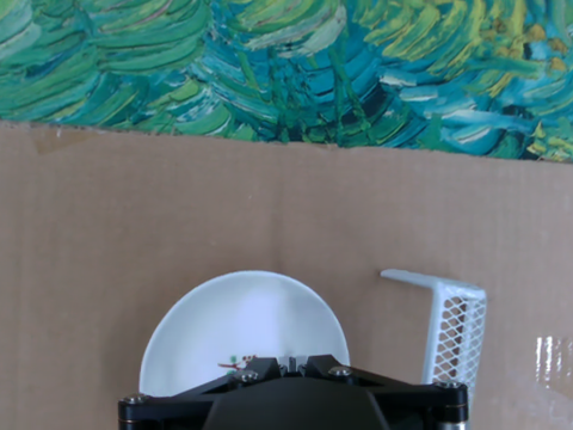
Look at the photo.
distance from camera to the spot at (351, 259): 29.5 centimeters
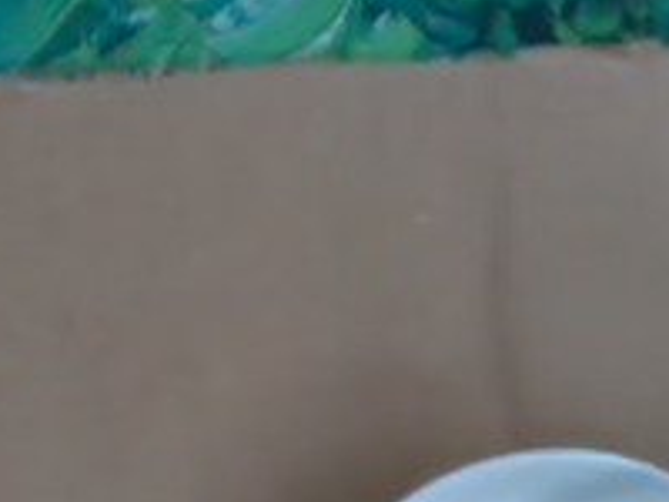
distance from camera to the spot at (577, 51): 30.0 centimeters
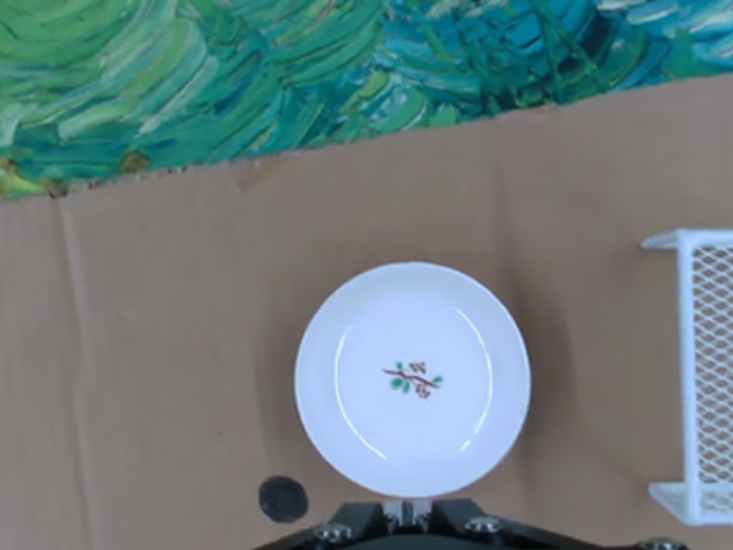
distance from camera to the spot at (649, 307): 39.0 centimeters
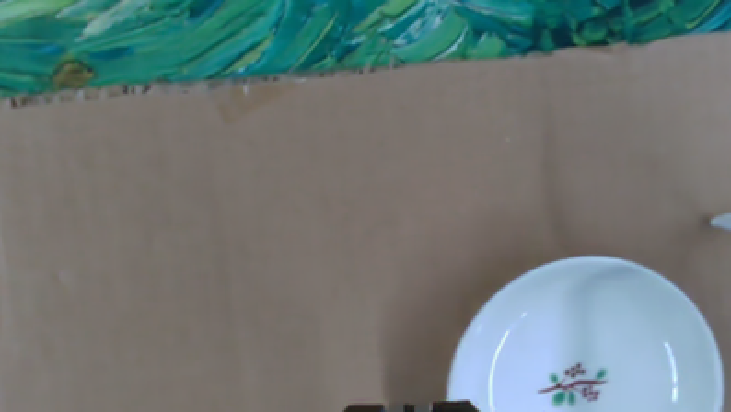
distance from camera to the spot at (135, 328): 30.2 centimeters
